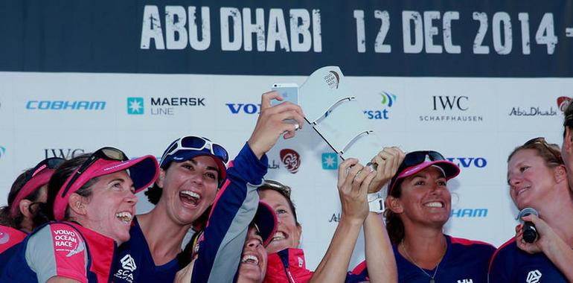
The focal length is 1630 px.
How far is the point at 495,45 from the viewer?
9.24 metres

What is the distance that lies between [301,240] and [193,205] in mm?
1630

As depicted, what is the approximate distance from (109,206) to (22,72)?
108 inches

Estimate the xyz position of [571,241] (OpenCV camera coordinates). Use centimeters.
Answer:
(112, 39, 639)

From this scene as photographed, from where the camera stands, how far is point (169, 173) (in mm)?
7207

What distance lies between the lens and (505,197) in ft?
29.6

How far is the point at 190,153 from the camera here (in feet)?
22.9

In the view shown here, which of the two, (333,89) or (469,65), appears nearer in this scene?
(333,89)

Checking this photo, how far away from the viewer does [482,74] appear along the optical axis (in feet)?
30.1

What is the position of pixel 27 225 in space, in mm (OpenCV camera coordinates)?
(-1009, 327, 6367)

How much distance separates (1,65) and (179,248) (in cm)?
182

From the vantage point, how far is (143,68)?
846 cm

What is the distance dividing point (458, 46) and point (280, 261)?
9.95 ft

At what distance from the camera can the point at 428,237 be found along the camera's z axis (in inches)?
286

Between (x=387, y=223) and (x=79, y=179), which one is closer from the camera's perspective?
(x=79, y=179)

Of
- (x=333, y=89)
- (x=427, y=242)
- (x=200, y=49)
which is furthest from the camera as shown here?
(x=200, y=49)

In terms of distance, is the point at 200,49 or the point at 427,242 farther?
the point at 200,49

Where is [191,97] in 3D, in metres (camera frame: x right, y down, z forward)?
(-0.50, -0.23, 8.53)

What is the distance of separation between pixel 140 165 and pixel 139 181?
103 mm

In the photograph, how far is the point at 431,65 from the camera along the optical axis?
29.8ft

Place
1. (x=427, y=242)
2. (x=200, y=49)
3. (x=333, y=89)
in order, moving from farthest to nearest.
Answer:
(x=200, y=49) > (x=427, y=242) > (x=333, y=89)

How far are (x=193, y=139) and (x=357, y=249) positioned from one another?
191 centimetres

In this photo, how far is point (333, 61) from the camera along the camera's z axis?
8859 mm
